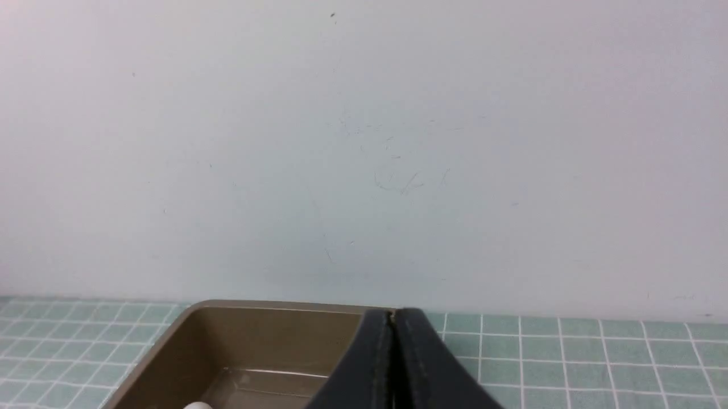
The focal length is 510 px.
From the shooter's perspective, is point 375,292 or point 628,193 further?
point 375,292

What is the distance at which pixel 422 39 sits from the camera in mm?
498

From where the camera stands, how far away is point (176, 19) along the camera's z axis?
54.1 centimetres

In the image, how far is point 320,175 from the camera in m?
0.618

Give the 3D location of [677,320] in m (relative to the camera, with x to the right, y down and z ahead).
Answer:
(0.364, 0.128, 0.624)

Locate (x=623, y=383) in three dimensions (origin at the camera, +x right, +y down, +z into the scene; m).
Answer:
(0.266, 0.182, 0.555)

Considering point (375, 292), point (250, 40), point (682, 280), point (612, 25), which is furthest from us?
point (375, 292)

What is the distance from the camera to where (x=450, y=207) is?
0.604m

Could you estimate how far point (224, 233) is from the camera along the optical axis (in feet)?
2.315

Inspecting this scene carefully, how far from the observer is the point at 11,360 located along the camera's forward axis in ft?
2.441

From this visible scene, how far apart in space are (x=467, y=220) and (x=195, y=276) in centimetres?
41.6

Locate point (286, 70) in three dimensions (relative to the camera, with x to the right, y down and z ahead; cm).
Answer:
(-9.3, -15.3, 54.8)

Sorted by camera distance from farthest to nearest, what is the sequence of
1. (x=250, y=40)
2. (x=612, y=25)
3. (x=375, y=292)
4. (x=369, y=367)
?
1. (x=375, y=292)
2. (x=250, y=40)
3. (x=612, y=25)
4. (x=369, y=367)

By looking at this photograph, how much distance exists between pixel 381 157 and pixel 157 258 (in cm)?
39.5

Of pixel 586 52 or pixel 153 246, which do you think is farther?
pixel 153 246

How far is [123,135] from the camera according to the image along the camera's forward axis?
64.6cm

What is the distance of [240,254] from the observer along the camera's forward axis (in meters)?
0.723

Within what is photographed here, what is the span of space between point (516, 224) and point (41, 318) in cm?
74.2

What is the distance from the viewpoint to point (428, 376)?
0.085 metres

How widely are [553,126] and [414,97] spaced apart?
143 mm

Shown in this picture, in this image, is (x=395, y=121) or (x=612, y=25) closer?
(x=612, y=25)

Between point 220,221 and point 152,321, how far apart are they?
0.203 meters

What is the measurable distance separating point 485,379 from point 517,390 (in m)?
0.038
